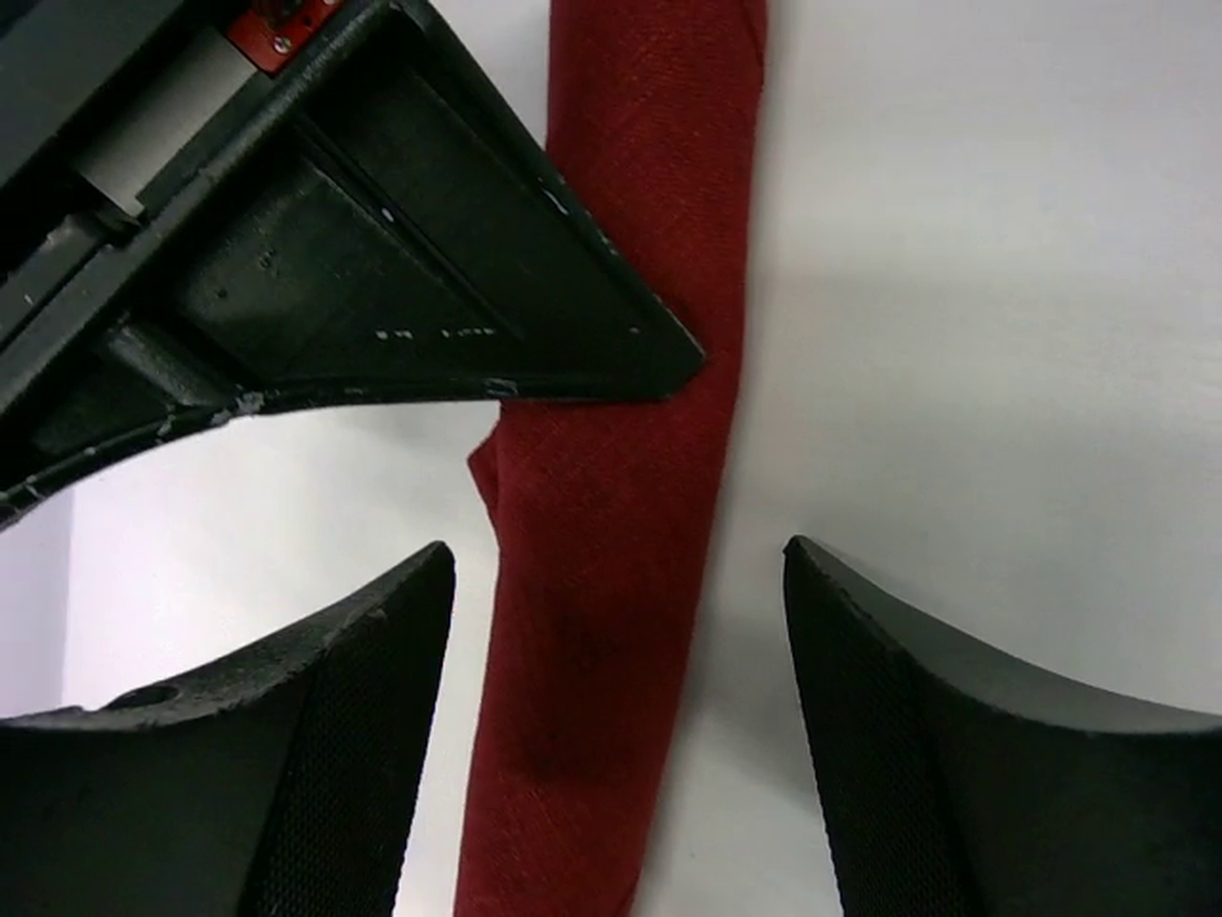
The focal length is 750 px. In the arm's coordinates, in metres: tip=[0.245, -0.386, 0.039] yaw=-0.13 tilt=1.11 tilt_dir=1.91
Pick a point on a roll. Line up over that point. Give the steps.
Roll: pixel (611, 574)
Where the gripper would land: (613, 555)
Gap right in the image ≈ -0.001 m
Gap up in the image ≈ -0.004 m
Image right, in the arm's axes = (cos(yaw), sin(yaw)) = (cos(-0.13), sin(-0.13)) = (0.992, -0.130)
Image up, in the arm's axes = (-sin(yaw), cos(yaw)) = (0.130, 0.992)
Move = gap right * image right + gap up * image up = -0.001 * (0.992, -0.130) + (-0.004) * (0.130, 0.992) = (-0.002, -0.004) m
Target = tip + move = (0.245, -0.386) + (-0.002, -0.004) = (0.243, -0.390) m
Distance to move = sqrt((-0.002)^2 + (-0.004)^2) = 0.004 m
Lined up before the move (within 0.02 m)? 0.004 < 0.02, so yes
